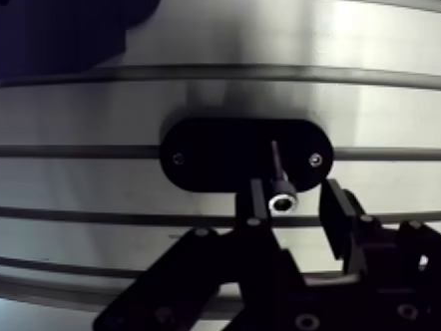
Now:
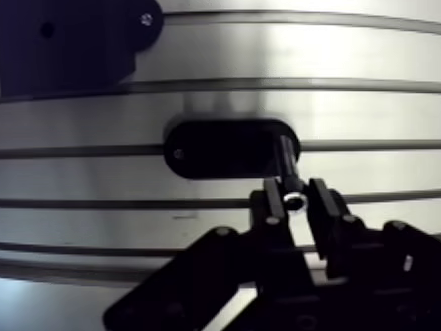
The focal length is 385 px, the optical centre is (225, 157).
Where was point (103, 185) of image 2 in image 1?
[86, 193]
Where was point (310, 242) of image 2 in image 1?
[334, 267]
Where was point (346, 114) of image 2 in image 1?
[387, 115]
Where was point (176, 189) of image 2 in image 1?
[174, 203]
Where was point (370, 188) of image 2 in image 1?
[408, 206]
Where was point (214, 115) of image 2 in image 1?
[225, 111]
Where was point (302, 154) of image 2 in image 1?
[335, 163]
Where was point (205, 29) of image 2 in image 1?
[215, 1]
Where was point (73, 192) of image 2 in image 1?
[51, 200]
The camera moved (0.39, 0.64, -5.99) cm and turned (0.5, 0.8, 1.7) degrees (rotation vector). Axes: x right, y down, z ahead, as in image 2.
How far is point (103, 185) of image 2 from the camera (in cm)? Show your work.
Match in image 1: (86, 193)
Lens distortion: too large to triangulate
Estimated depth ≈ 30.9 cm
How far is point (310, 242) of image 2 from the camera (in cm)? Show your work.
Match in image 1: (334, 267)
Lens distortion: too large to triangulate
Estimated depth ≈ 33.2 cm
